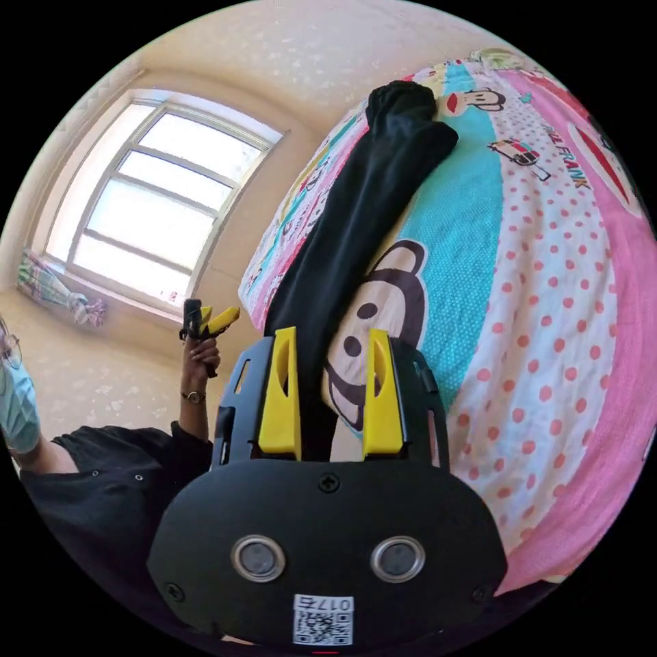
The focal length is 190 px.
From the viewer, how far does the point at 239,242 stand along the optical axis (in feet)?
4.911

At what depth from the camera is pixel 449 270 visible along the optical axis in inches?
6.17

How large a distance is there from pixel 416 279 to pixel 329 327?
12.4cm

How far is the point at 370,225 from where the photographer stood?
0.246m

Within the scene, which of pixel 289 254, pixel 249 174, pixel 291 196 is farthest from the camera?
pixel 249 174

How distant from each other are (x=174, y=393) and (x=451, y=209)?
1.793 m

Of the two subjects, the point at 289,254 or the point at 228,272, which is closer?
the point at 289,254

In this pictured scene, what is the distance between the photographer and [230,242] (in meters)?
1.461

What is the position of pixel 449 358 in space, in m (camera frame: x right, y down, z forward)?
(0.096, 0.018, 0.134)

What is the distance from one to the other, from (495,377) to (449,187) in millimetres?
243

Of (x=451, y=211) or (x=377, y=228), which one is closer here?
(x=451, y=211)

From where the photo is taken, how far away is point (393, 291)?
0.201 metres

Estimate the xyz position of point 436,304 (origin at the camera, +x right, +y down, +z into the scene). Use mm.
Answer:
(97, -29, 158)

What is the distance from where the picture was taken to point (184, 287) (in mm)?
1514

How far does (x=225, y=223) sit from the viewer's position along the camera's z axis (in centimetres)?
140.7

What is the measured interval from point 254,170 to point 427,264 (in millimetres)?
2025

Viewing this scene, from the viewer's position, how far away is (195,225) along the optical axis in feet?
4.632

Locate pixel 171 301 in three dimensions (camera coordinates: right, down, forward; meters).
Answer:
(-1.509, -0.326, 1.446)

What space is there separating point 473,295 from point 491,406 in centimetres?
8.9

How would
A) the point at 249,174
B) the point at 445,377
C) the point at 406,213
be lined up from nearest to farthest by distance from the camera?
the point at 445,377, the point at 406,213, the point at 249,174

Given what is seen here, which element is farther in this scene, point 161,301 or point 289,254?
point 161,301

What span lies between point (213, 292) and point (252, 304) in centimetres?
113.5

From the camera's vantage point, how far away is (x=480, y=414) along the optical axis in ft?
0.336
